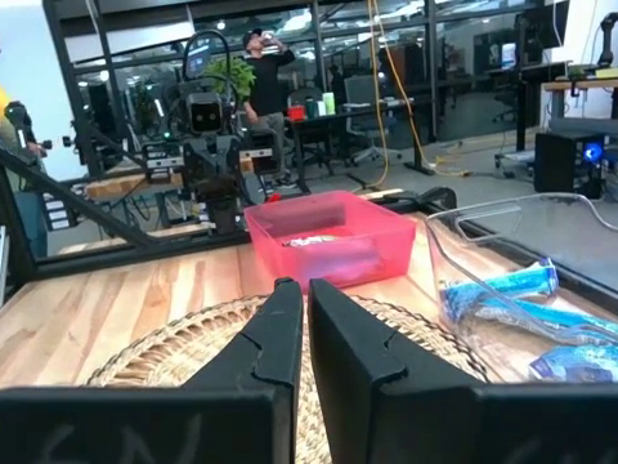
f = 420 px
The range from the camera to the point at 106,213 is 69.1 centimetres.
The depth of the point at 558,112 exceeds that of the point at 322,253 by 308.0 centimetres.
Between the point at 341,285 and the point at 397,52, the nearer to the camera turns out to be the point at 341,285.
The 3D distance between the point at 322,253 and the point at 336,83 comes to 441.5 centimetres.
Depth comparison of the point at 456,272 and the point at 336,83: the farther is the point at 336,83.
